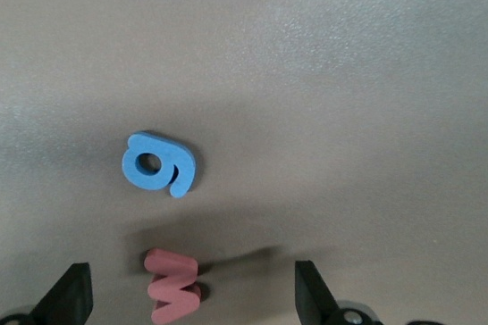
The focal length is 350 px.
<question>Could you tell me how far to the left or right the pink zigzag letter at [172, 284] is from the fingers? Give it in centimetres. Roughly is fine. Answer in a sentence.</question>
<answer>To be in line with the pink zigzag letter at [172, 284], the fingertips should slide 1 centimetre left.</answer>
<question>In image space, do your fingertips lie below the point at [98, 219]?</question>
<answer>Yes.</answer>
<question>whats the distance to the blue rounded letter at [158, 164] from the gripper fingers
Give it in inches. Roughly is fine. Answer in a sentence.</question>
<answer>The Euclidean distance from the gripper fingertips to the blue rounded letter at [158, 164] is 2 inches.</answer>
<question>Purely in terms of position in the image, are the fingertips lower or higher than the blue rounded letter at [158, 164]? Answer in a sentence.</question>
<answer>The fingertips are lower in the image.</answer>
